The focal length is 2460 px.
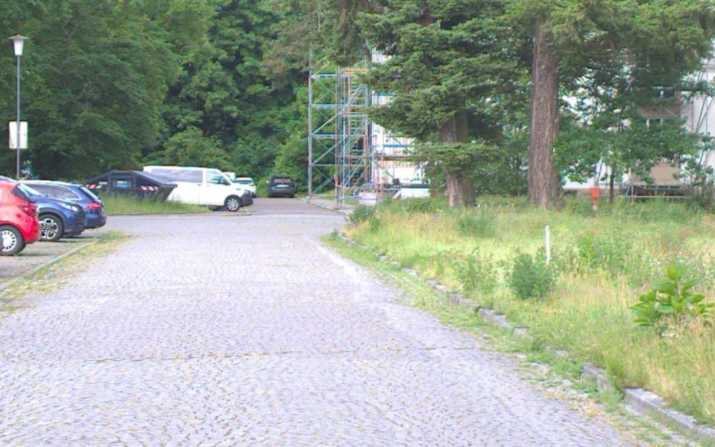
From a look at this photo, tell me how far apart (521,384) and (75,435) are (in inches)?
204

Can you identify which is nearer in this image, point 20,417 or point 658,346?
point 20,417

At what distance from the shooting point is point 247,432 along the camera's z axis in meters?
14.2

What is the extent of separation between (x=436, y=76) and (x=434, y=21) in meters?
1.56

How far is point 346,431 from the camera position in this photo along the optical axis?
14.4 meters

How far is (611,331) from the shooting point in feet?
70.2

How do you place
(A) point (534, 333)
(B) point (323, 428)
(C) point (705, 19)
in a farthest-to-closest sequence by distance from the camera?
1. (C) point (705, 19)
2. (A) point (534, 333)
3. (B) point (323, 428)

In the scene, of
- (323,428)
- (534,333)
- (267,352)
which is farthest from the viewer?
(534,333)

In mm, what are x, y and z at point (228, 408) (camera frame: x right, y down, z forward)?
(-827, 1176, 15727)

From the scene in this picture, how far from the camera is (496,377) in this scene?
19019mm

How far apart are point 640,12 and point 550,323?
4097cm

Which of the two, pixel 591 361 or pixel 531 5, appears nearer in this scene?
pixel 591 361

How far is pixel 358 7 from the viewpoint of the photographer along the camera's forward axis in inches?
2769

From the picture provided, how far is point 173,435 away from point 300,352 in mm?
6662

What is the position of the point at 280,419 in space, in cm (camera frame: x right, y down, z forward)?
(-47, 119, 1500)

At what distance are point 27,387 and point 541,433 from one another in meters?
4.52

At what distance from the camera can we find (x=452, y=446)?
45.3ft

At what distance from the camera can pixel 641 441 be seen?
14.8m

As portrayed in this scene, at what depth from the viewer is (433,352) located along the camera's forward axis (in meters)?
21.6

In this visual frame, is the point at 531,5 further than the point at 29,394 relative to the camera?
Yes

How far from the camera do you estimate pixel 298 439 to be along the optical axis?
13.9m

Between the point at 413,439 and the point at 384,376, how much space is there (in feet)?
15.0

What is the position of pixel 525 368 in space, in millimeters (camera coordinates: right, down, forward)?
(1381, 1189, 20304)
